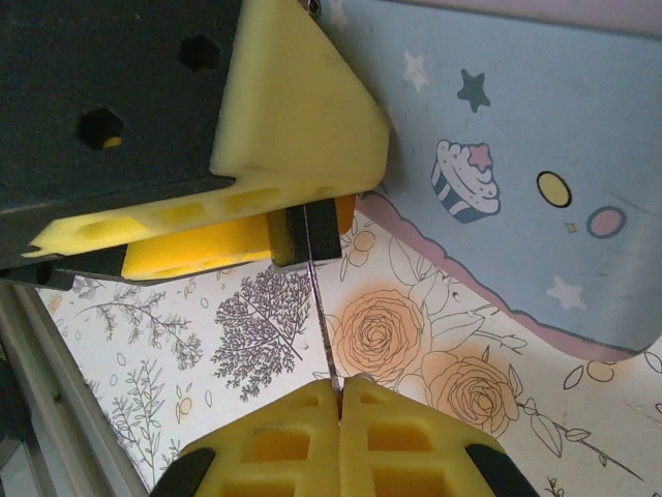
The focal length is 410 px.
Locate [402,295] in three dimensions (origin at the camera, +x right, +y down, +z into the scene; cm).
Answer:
(2.7, 1.9, 16.1)

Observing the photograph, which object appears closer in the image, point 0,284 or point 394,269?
point 394,269

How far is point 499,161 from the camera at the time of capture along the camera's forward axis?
0.218 ft

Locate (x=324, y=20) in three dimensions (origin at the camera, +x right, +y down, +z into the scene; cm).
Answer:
(-0.2, -4.7, 8.2)

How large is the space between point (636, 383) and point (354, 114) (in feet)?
0.365

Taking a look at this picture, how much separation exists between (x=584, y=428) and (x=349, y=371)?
7.9 centimetres

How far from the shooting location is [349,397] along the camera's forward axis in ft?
0.264

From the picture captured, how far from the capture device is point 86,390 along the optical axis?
236mm

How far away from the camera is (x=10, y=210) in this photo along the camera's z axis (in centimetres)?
4.7

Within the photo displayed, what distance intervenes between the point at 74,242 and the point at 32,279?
47 millimetres

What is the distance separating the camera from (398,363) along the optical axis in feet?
0.491

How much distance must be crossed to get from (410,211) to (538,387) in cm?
7.6

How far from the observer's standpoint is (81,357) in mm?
248

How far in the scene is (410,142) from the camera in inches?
3.22

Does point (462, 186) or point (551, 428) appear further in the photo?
point (551, 428)

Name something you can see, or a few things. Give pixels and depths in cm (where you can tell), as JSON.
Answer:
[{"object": "small blocky black padlock", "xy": [325, 236], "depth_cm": 8.5}, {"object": "slender metal key", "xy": [322, 320]}]

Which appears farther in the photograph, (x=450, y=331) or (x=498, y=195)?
(x=450, y=331)

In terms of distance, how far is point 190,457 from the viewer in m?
0.062
